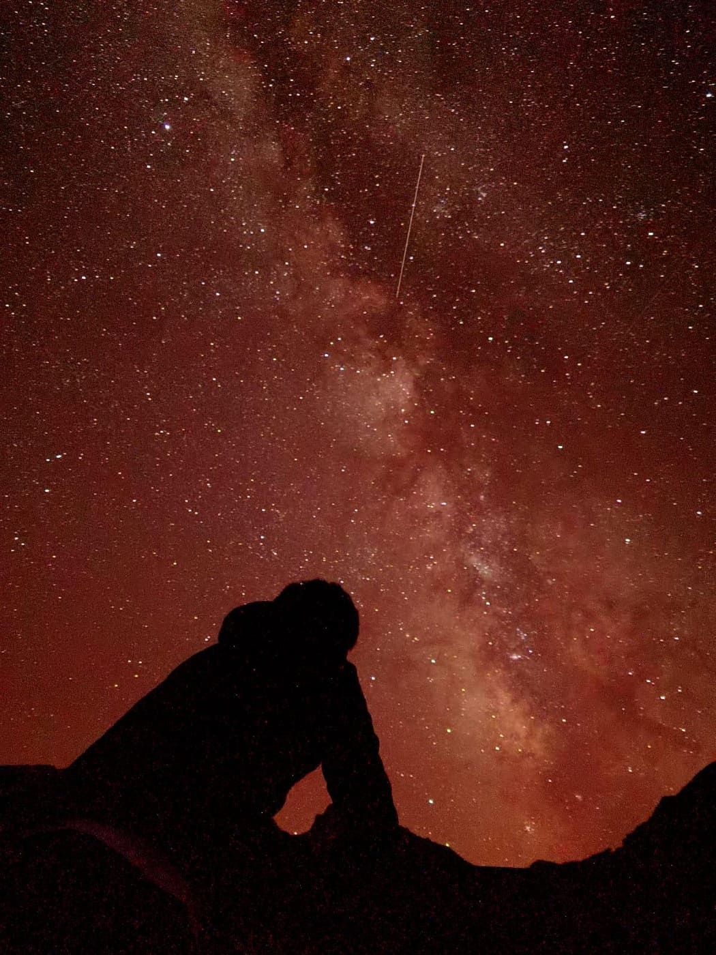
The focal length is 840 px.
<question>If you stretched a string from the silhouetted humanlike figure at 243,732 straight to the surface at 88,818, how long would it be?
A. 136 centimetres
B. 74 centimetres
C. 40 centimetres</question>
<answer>C. 40 centimetres</answer>
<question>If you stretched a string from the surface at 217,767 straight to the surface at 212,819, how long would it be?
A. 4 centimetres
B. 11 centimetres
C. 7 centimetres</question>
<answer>B. 11 centimetres</answer>
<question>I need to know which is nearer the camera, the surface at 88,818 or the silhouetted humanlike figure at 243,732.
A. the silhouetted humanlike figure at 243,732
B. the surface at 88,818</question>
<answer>B. the surface at 88,818</answer>
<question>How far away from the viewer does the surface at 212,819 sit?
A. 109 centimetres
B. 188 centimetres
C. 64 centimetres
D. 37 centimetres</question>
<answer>B. 188 centimetres</answer>
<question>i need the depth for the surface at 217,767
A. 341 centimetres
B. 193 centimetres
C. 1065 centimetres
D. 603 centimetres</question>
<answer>B. 193 centimetres</answer>
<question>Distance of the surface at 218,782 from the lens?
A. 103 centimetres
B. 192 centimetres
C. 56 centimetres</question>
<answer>B. 192 centimetres</answer>
